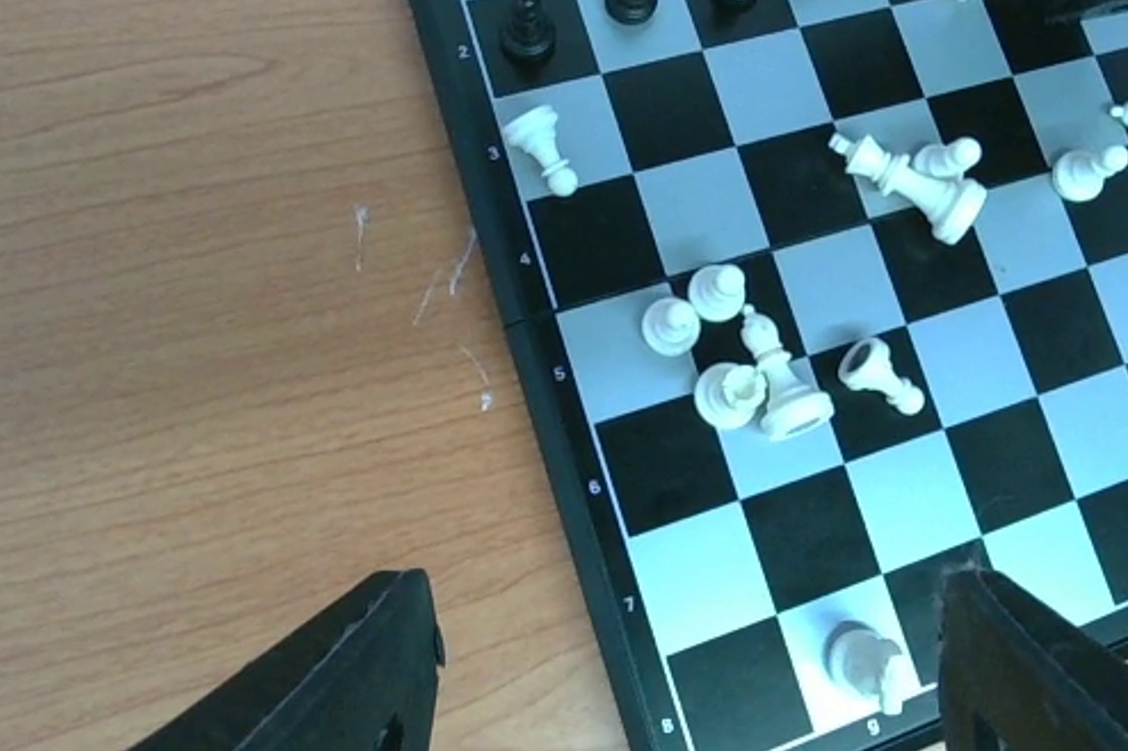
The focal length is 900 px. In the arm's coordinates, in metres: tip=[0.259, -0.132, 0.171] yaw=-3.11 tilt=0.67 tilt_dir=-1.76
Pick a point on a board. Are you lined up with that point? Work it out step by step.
Board: at (560, 487)
Spot straight below the gripper: (595, 552)
Offset right in the image: about -0.009 m
Offset up in the image: about 0.017 m
Image right, in the arm's axes = (cos(yaw), sin(yaw)) = (cos(-3.11), sin(-3.11)) = (-1.000, -0.032)
Image up, in the arm's axes = (-sin(yaw), cos(yaw)) = (0.032, -1.000)
Move = offset right * image right + offset up * image up = -0.009 * (-1.000, -0.032) + 0.017 * (0.032, -1.000) = (0.010, -0.017) m
Target = tip + move = (0.259, -0.132) + (0.010, -0.017) = (0.269, -0.149) m
Distance to move = sqrt(0.010^2 + (-0.017)^2) = 0.01972 m
Lined up (within 0.02 m)? 0.01972 < 0.02, so yes
